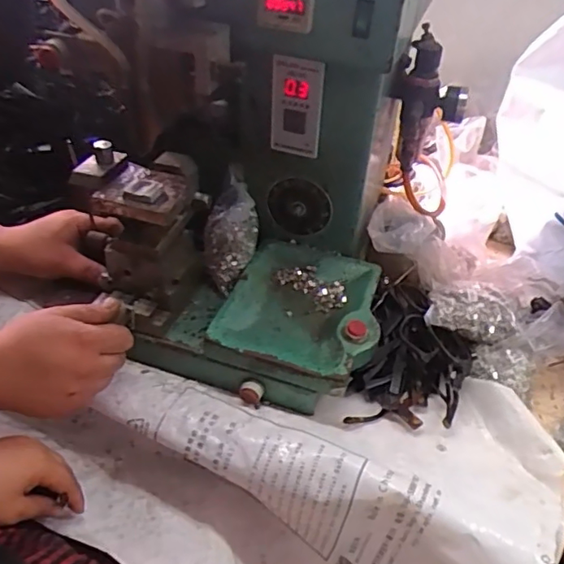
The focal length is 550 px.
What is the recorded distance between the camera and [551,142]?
726 mm

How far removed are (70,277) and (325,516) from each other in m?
0.37

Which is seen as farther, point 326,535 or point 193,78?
point 326,535

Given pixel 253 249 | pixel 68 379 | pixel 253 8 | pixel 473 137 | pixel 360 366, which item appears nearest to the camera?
pixel 253 8

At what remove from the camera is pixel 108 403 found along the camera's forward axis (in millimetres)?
551

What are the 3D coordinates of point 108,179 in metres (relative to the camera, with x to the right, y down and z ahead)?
(-0.167, -0.099, 0.527)

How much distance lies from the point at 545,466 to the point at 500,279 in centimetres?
22.6

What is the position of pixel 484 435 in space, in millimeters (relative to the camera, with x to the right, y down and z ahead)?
(203, 153, 547)

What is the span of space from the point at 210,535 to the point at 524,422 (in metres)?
0.33

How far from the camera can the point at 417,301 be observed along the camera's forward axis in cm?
62.7

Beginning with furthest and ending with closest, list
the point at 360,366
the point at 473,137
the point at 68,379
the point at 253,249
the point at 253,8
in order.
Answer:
1. the point at 473,137
2. the point at 253,249
3. the point at 360,366
4. the point at 68,379
5. the point at 253,8

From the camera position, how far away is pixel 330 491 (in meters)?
0.49

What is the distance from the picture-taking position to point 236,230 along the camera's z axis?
0.58m

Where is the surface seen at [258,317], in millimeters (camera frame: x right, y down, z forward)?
(-25, 38, 582)

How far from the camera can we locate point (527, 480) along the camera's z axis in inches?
19.84

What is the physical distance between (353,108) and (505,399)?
1.057 feet

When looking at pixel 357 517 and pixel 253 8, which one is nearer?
pixel 253 8

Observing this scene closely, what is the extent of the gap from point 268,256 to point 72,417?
301mm

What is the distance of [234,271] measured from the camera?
61.0 cm

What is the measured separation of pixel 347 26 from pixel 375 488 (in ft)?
1.27

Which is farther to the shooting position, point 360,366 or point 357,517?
point 360,366

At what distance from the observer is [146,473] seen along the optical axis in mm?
608

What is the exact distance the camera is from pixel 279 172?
59.2 cm
